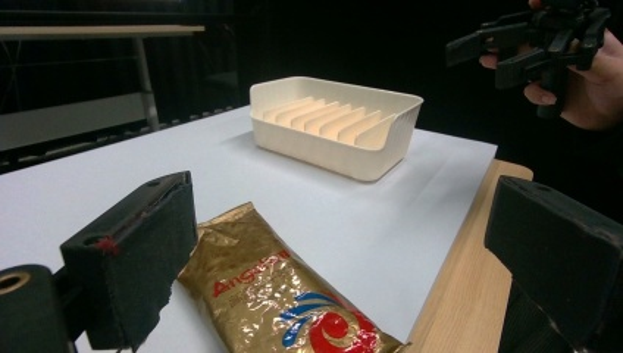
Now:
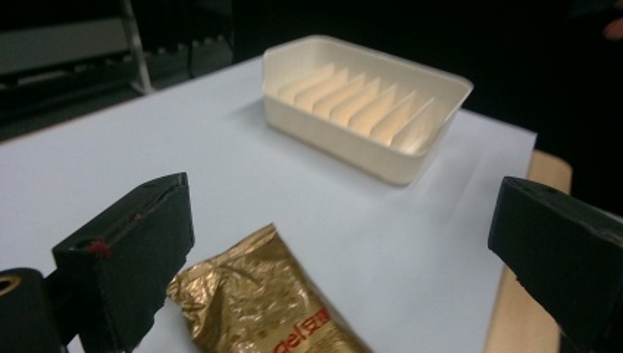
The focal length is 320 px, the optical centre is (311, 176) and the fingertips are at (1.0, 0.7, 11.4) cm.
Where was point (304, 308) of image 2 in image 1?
[269, 249]
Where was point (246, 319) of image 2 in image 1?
[220, 258]
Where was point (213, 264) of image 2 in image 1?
[199, 227]
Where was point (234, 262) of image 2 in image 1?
[216, 225]
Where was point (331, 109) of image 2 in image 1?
[305, 122]
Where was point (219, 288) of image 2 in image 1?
[201, 241]
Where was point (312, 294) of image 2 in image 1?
[276, 242]
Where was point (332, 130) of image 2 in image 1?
[306, 138]
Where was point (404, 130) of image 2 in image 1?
[367, 132]
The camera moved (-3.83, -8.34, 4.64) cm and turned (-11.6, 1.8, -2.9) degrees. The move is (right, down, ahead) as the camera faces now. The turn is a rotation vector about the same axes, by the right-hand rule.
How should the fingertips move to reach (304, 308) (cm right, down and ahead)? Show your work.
Same point in image 1: (269, 249)
Lens distortion: small
Without the rotation = (269, 249) rotated by (11.6, -1.8, 2.9) degrees = (258, 181)
Parallax in y = 181 - 308 = -127 px
Pixels from centre = 181 - 176 = 5 px
Depth = (focal length * move down - pixels from centre * move ahead) / parallax = (320 * (-8.34) - 5 * 4.64) / (-127) = (-2668.8 - 23.2) / (-127) = -2692 / (-127) = 21.2 cm
Right of the camera = (x - centre x) * depth / focal length = (304 - 311) * 21.2 / 320 = -0.5 cm
Down from the camera = (y - centre y) * depth / focal length = (308 - 176) * 21.2 / 320 = 8.7 cm
Offset = (right, down, depth) - fingertips = (-0.5, 8.7, 21.2) - (1.0, 0.7, 11.4) = (-1.5, 8.0, 9.8) cm
Between the fingers? no
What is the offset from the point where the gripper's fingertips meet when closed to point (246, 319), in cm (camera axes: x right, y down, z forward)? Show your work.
Same point in image 1: (220, 258)
Lens distortion: small
Without the rotation = (220, 258) rotated by (11.6, -1.8, 2.9) degrees = (209, 187)
Parallax in y = 187 - 319 = -132 px
Pixels from centre = 187 - 176 = 11 px
Depth = (focal length * move down - pixels from centre * move ahead) / parallax = (320 * (-8.34) - 11 * 4.64) / (-132) = (-2668.8 - 51.04) / (-132) = -2719.84 / (-132) = 20.6 cm
Right of the camera = (x - centre x) * depth / focal length = (246 - 311) * 20.6 / 320 = -4.2 cm
Down from the camera = (y - centre y) * depth / focal length = (319 - 176) * 20.6 / 320 = 9.2 cm
Offset = (right, down, depth) - fingertips = (-4.2, 9.2, 20.6) - (1.0, 0.7, 11.4) = (-5.2, 8.5, 9.2) cm
Between the fingers? no
